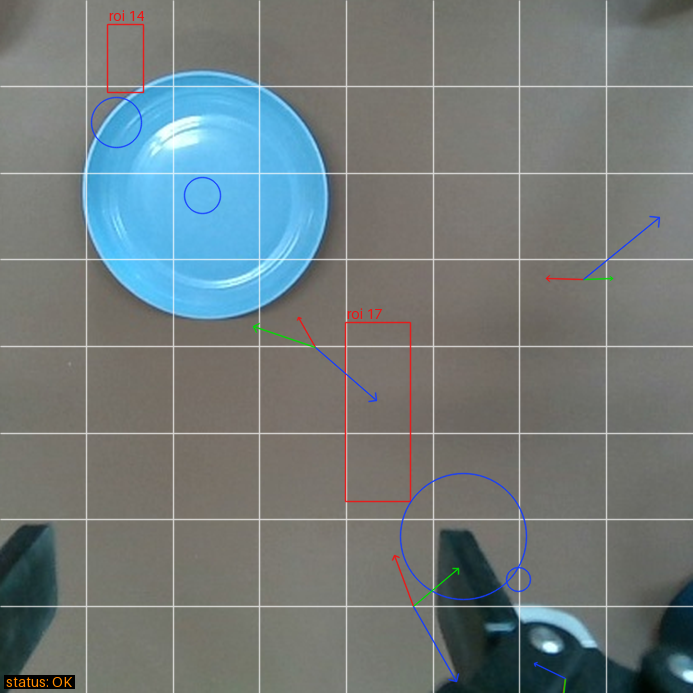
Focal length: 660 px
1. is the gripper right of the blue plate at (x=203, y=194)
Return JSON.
{"result": true}
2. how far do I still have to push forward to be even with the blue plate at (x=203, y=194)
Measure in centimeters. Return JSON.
{"result_cm": 40.2}
